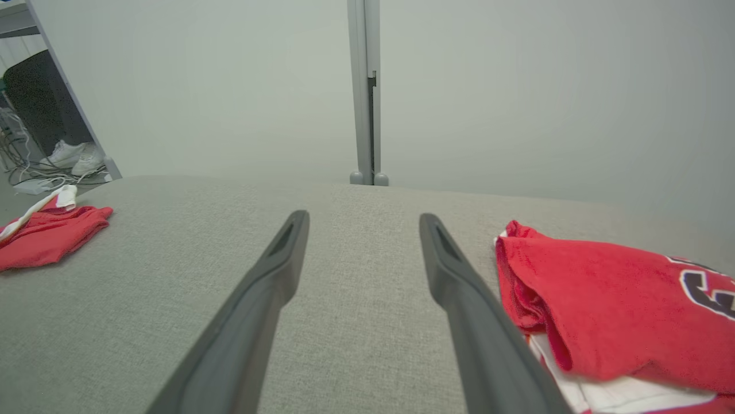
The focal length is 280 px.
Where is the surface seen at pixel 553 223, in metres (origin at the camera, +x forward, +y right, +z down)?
(0.365, 0.252, 0.027)

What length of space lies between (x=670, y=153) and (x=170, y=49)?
122.3 cm

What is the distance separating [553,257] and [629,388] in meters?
0.109

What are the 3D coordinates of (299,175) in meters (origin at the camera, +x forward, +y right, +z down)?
(0.847, -0.197, -0.086)

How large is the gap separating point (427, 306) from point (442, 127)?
50.8cm

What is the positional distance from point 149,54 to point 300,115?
45.9 cm

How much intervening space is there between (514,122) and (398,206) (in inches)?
15.69

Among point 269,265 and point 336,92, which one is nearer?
point 269,265

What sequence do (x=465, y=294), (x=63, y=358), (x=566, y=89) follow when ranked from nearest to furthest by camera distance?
1. (x=465, y=294)
2. (x=63, y=358)
3. (x=566, y=89)

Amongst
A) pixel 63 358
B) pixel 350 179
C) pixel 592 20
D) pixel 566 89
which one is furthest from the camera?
pixel 350 179

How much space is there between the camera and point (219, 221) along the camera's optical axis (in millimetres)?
392

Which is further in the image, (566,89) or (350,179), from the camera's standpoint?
(350,179)

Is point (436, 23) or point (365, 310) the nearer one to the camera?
point (365, 310)

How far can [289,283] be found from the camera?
8.5cm

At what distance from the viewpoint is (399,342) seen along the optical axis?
0.750ft

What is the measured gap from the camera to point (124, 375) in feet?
0.714

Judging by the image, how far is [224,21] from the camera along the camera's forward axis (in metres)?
0.654

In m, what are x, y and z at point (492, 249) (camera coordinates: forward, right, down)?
(0.316, 0.146, 0.053)

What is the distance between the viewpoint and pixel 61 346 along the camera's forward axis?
0.240 m

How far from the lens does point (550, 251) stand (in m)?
0.259

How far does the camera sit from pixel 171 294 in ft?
0.927

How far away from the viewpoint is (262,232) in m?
0.362
